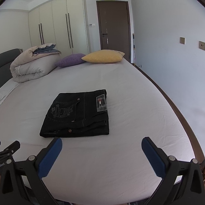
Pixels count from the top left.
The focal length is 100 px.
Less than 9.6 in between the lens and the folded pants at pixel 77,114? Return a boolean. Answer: False
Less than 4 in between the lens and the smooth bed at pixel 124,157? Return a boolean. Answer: False
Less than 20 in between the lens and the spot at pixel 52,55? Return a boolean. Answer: False
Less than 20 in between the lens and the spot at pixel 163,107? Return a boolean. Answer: True
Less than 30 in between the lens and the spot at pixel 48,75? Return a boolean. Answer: False
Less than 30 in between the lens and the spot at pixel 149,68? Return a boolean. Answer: False
